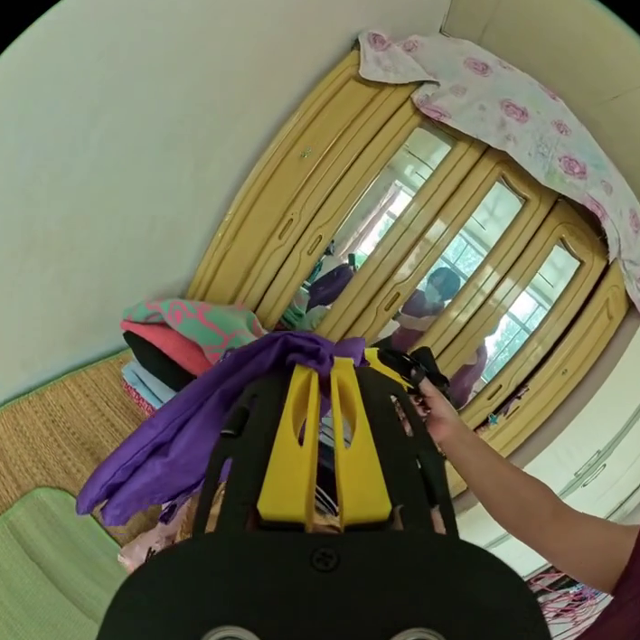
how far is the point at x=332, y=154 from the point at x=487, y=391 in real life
1537 millimetres
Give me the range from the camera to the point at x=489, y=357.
1267 millimetres
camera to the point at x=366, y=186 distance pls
1125 millimetres
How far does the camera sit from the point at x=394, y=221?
1174 millimetres
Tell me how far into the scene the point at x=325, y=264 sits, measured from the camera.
1253 millimetres
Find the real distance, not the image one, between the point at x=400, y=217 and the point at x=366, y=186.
218 millimetres
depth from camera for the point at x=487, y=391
1272 millimetres
